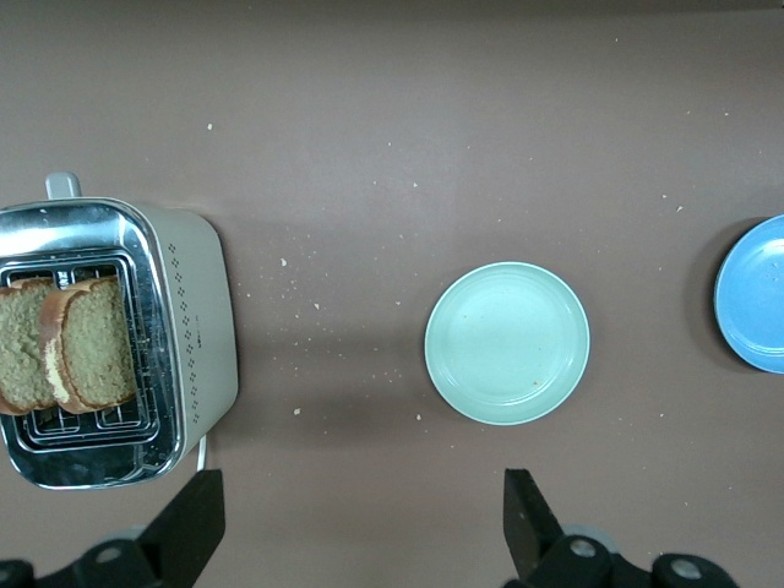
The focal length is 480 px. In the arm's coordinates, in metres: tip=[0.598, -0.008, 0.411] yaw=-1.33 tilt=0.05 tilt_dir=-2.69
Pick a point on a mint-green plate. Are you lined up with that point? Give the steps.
Mint-green plate: at (507, 339)
Going straight down, the gripper lands at: (384, 303)
Error right in the picture: about 0.150 m
Error up in the picture: about -0.047 m
Picture right, in the arm's axes = (cos(yaw), sin(yaw)) = (cos(-1.33), sin(-1.33)) = (0.238, -0.971)
Picture up, in the arm's axes = (-sin(yaw), cos(yaw)) = (0.971, 0.238)
Move = error right * picture right + error up * picture up = 0.150 * (0.238, -0.971) + (-0.047) * (0.971, 0.238) = (-0.010, -0.157) m
Target = tip + move = (0.598, -0.008) + (-0.010, -0.157) = (0.588, -0.165) m
Length of the move = sqrt((-0.010)^2 + (-0.157)^2) = 0.157 m
Lined up (within 0.02 m)? 0.157 >= 0.02, so no
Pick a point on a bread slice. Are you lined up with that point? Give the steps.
Bread slice: at (86, 348)
Going straight down, the gripper lands at: (384, 303)
Error right in the picture: about -0.228 m
Error up in the picture: about 0.000 m
Picture right, in the arm's axes = (cos(yaw), sin(yaw)) = (cos(-1.33), sin(-1.33)) = (0.238, -0.971)
Picture up, in the arm's axes = (-sin(yaw), cos(yaw)) = (0.971, 0.238)
Move = error right * picture right + error up * picture up = -0.228 * (0.238, -0.971) + 0.000 * (0.971, 0.238) = (-0.054, 0.221) m
Target = tip + move = (0.598, -0.008) + (-0.054, 0.221) = (0.544, 0.213) m
Length of the move = sqrt((-0.054)^2 + 0.221^2) = 0.228 m
Lined up (within 0.02 m)? 0.228 >= 0.02, so no
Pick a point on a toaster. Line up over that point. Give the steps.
Toaster: at (69, 238)
Going straight down, the gripper lands at: (384, 303)
Error right in the picture: about -0.249 m
Error up in the picture: about 0.086 m
Picture right, in the arm's axes = (cos(yaw), sin(yaw)) = (cos(-1.33), sin(-1.33)) = (0.238, -0.971)
Picture up, in the arm's axes = (-sin(yaw), cos(yaw)) = (0.971, 0.238)
Move = error right * picture right + error up * picture up = -0.249 * (0.238, -0.971) + 0.086 * (0.971, 0.238) = (0.024, 0.262) m
Target = tip + move = (0.598, -0.008) + (0.024, 0.262) = (0.622, 0.254) m
Length of the move = sqrt(0.024^2 + 0.262^2) = 0.263 m
Lined up already (within 0.02 m)? 0.263 >= 0.02, so no
